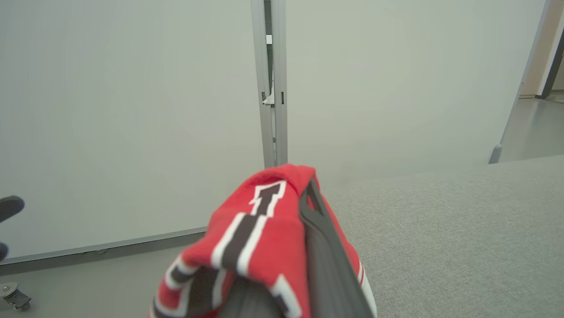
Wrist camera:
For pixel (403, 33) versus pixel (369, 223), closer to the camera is pixel (369, 223).
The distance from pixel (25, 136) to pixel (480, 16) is one hundred thirty-four centimetres.
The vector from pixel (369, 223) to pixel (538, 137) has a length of two hundred fifty centimetres.
